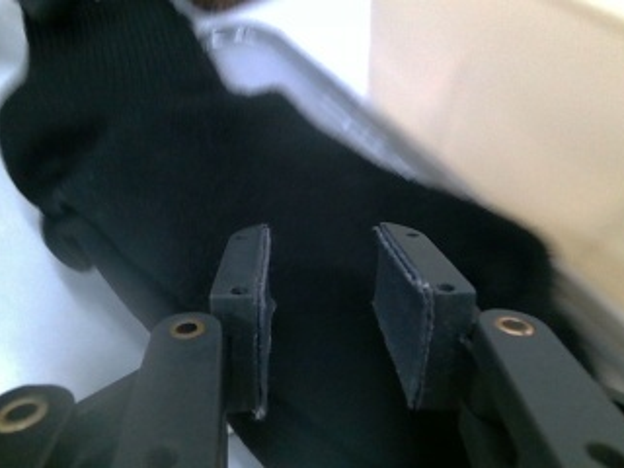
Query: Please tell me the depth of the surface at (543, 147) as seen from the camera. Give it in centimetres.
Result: 11.7 cm from the camera.
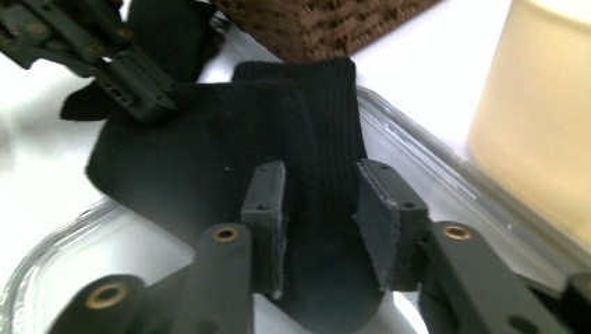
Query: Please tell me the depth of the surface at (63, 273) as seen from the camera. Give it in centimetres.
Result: 13.9 cm from the camera.
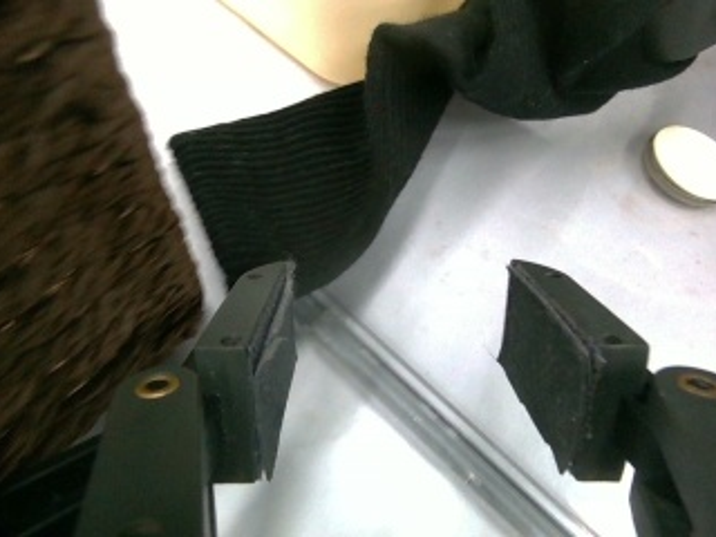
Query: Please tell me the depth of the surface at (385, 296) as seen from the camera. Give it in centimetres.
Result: 14.8 cm from the camera.
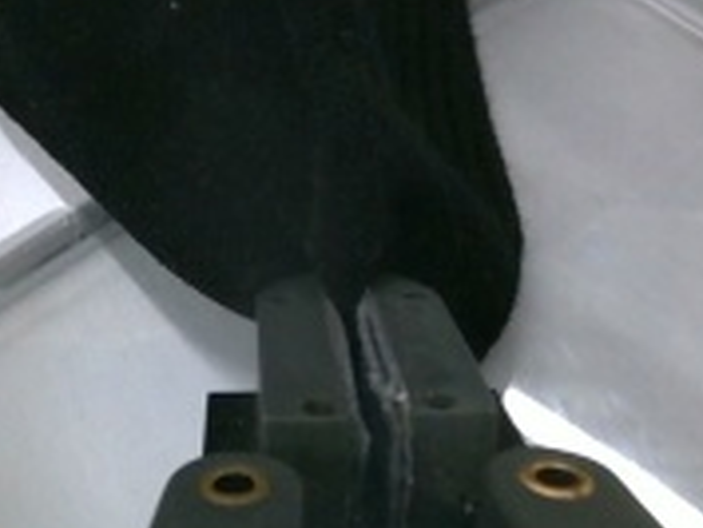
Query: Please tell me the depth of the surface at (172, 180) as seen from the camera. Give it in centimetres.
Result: 13.4 cm from the camera.
